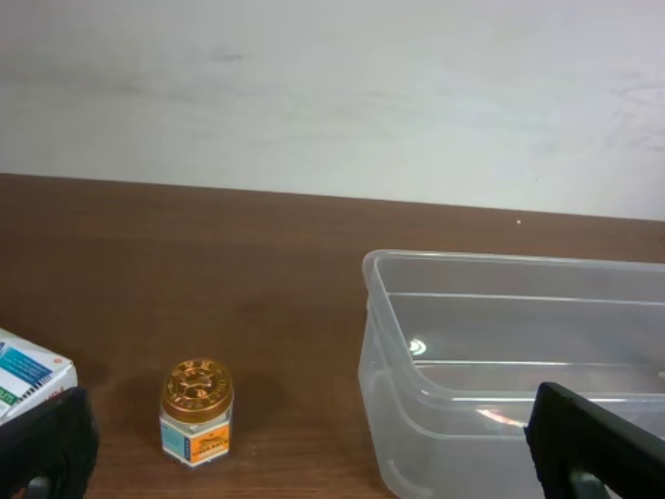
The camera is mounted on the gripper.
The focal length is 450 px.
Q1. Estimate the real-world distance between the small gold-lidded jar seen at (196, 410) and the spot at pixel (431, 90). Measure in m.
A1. about 0.500 m

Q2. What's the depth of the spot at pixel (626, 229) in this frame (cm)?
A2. about 68.3 cm

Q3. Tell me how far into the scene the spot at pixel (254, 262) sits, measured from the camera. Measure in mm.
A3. about 463 mm

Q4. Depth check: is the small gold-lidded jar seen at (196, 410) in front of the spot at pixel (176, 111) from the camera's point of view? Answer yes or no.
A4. yes

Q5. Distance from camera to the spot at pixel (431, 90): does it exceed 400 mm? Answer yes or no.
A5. yes

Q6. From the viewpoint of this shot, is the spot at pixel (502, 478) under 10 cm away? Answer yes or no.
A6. no

